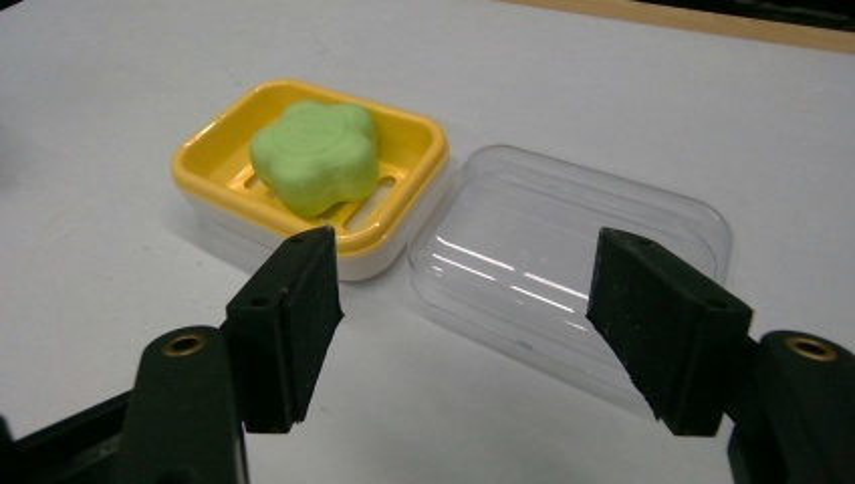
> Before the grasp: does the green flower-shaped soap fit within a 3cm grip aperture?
no
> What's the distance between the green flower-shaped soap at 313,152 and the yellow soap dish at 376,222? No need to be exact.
Just about 5cm.
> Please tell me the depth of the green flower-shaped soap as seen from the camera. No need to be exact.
Depth: 20cm.
